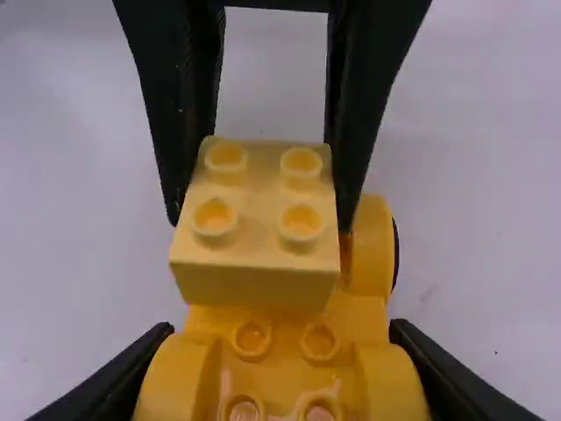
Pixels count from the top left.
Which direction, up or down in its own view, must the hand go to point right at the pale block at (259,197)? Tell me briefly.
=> Up in the wrist-cam view.
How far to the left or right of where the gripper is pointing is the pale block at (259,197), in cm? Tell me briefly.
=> Estimate: 0.5 cm to the left.
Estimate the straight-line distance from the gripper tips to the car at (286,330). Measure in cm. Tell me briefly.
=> About 1.2 cm.
